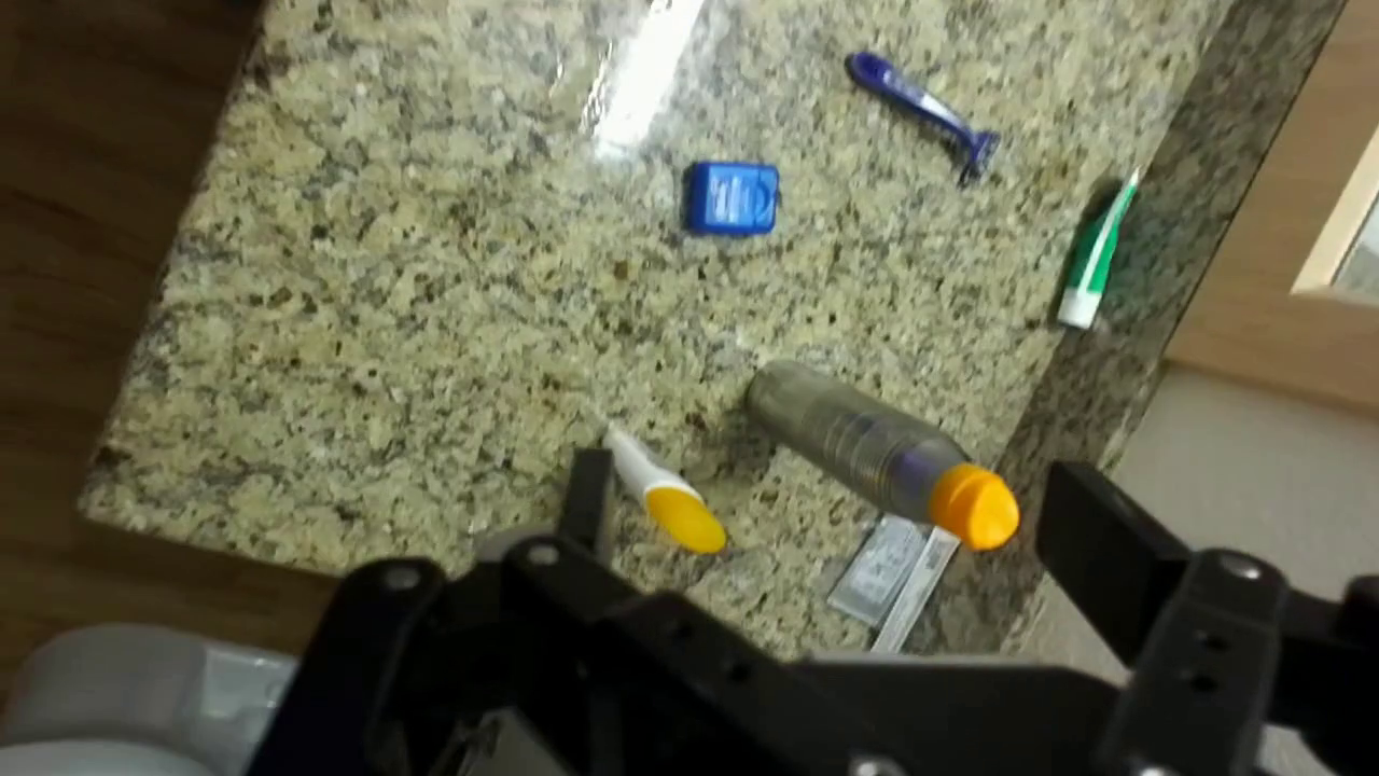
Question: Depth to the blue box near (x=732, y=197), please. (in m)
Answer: It's roughly 0.451 m from the lens.

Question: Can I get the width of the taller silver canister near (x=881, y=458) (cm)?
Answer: I'd say 4.7 cm.

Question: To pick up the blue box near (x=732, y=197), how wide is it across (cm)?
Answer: About 5.6 cm.

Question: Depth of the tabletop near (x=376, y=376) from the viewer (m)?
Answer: 0.421 m or so.

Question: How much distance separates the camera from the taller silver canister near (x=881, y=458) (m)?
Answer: Roughly 0.390 m.

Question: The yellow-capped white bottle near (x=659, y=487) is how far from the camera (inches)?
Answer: Roughly 15.8 in.

